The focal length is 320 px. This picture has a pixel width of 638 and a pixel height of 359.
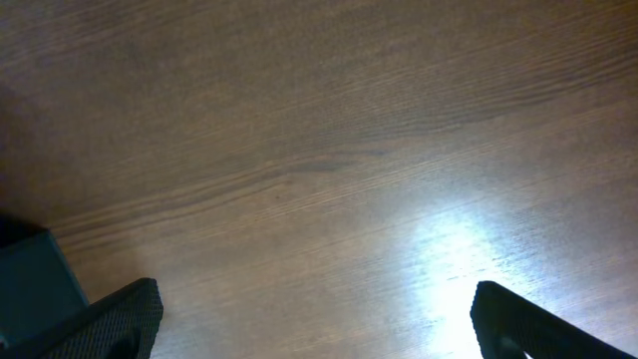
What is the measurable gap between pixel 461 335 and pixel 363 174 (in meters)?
0.217

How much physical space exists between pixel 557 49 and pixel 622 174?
0.148 m

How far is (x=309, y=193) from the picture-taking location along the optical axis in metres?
0.321

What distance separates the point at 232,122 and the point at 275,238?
0.403ft

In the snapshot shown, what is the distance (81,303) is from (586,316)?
0.543m

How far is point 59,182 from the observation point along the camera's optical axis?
1.018 ft

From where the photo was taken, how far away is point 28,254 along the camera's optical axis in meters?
0.289

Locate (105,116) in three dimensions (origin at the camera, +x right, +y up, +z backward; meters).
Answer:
(-0.197, 0.058, -0.300)

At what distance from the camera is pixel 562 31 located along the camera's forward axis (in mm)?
301

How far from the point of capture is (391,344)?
1.174 ft

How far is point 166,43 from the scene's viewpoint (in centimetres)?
29.1

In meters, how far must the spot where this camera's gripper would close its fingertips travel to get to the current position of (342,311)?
0.277

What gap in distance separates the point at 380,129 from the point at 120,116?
246 mm

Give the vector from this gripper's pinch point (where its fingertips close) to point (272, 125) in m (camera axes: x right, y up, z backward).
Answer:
(-0.041, 0.085, -0.213)

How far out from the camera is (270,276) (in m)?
0.337

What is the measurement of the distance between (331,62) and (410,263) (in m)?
0.218

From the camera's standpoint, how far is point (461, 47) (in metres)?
0.301

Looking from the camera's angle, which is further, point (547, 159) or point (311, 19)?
point (547, 159)

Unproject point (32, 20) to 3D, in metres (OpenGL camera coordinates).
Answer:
(-0.250, 0.139, -0.283)

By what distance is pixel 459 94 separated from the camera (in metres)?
0.309

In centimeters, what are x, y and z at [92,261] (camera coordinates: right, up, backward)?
(-22.8, -8.5, -32.6)

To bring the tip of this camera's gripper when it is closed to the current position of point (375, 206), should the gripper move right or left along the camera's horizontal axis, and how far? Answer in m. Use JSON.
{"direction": "right", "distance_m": 0.060}

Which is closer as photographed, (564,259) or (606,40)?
(606,40)

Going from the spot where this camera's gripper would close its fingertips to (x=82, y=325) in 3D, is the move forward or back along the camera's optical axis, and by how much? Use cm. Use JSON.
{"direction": "back", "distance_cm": 2.9}

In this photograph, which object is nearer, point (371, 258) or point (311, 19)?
point (311, 19)
